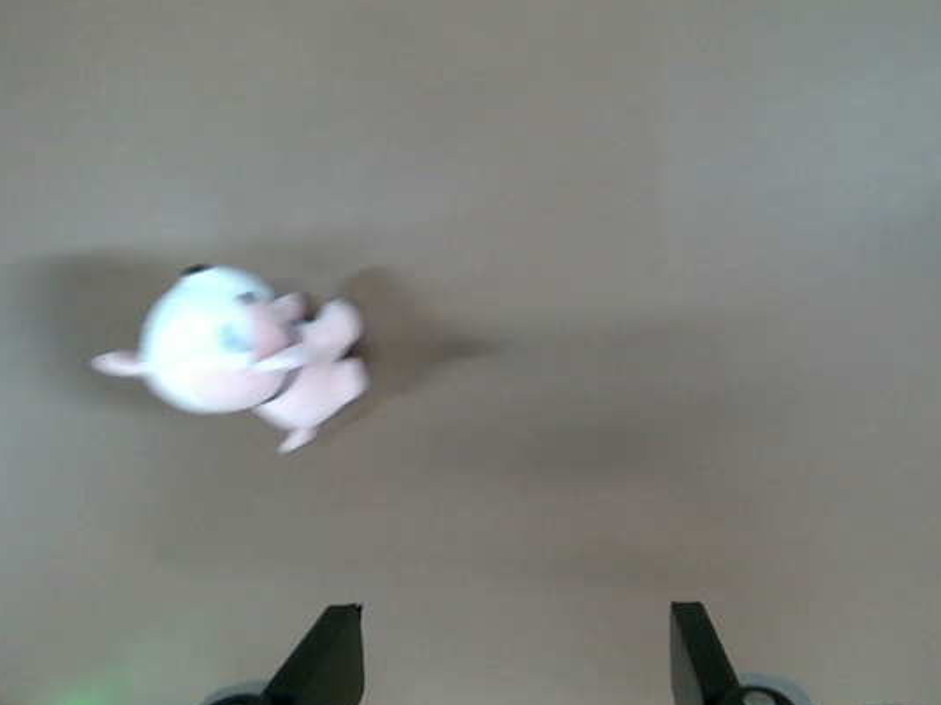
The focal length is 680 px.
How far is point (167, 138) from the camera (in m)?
0.652
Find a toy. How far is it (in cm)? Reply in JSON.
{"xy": [226, 348], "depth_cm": 49.2}
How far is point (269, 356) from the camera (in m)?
0.516
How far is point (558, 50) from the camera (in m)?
0.534
